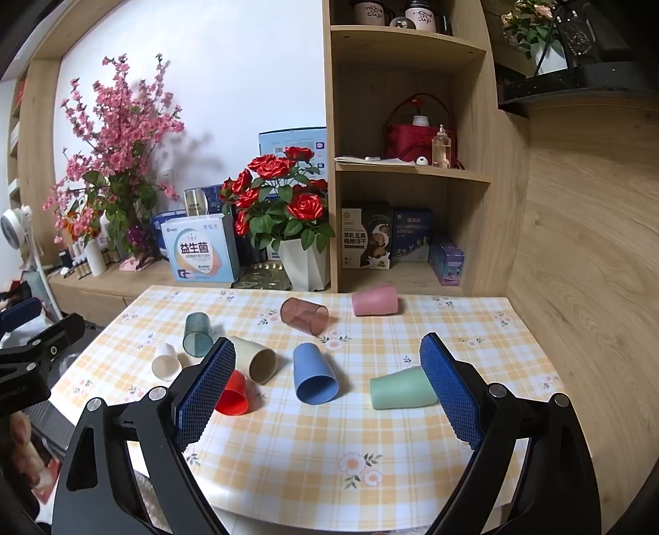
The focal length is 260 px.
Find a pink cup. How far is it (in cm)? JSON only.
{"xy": [375, 301], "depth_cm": 59.5}
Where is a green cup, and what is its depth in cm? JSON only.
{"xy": [401, 389], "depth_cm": 35.2}
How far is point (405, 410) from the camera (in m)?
0.370
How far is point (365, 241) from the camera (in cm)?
85.4
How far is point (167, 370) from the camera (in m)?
0.419
